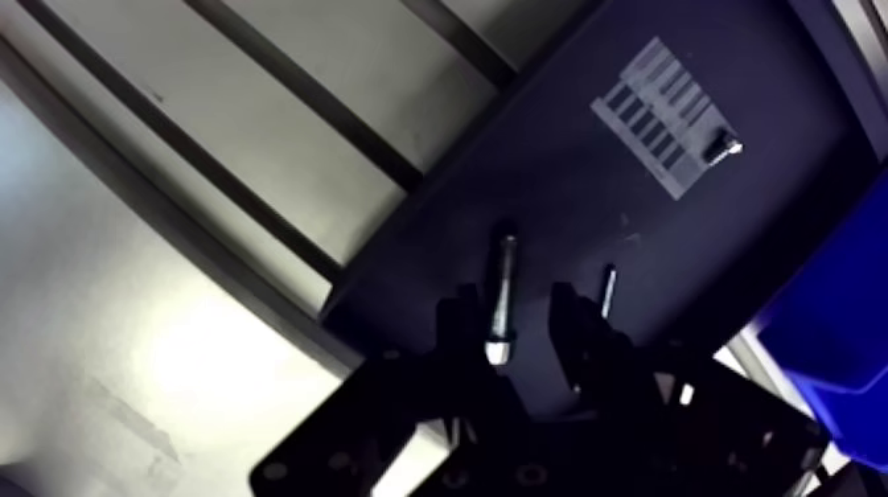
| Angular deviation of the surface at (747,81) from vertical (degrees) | 89 |
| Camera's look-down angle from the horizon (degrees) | 66 |
